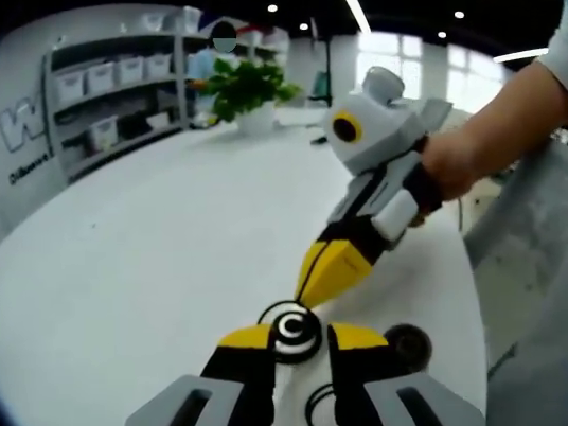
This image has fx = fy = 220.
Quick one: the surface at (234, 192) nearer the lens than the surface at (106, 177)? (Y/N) Y
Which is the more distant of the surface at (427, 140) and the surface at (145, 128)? the surface at (145, 128)
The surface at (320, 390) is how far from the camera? 11.6 cm
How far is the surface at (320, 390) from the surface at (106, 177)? 84.7 cm
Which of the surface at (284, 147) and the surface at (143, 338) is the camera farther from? the surface at (284, 147)
